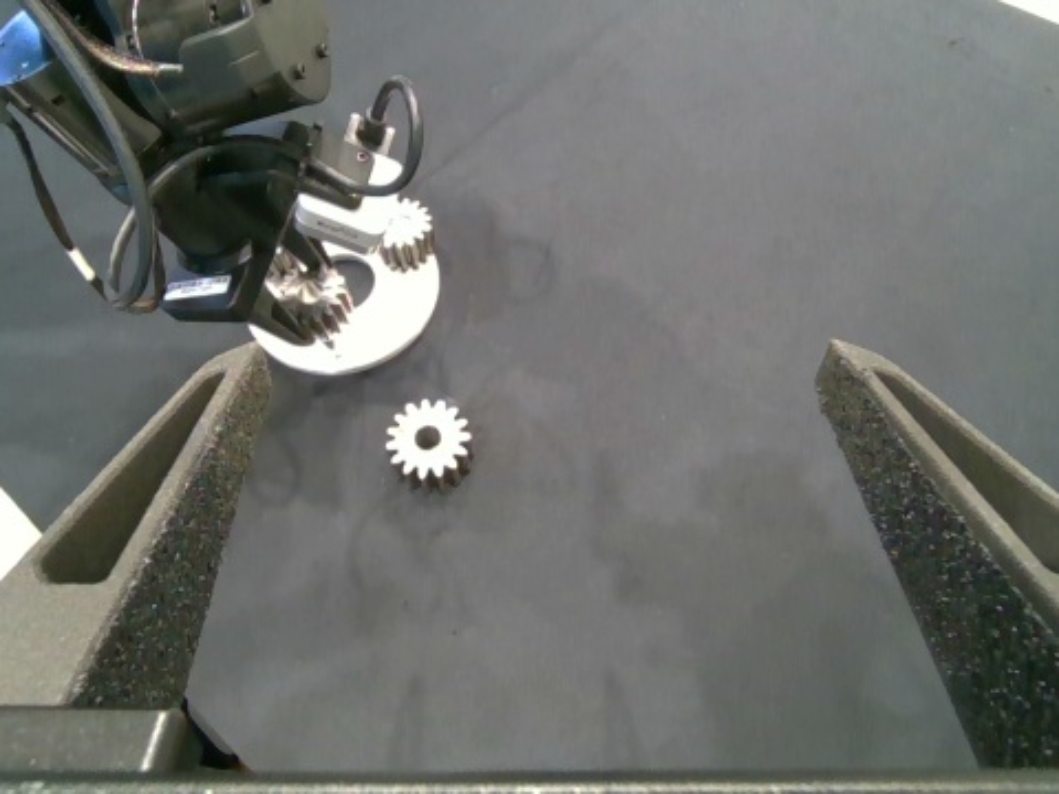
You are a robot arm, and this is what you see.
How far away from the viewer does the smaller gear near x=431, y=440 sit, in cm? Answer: Approximately 44.9 centimetres
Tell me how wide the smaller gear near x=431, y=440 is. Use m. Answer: Approximately 0.051 metres
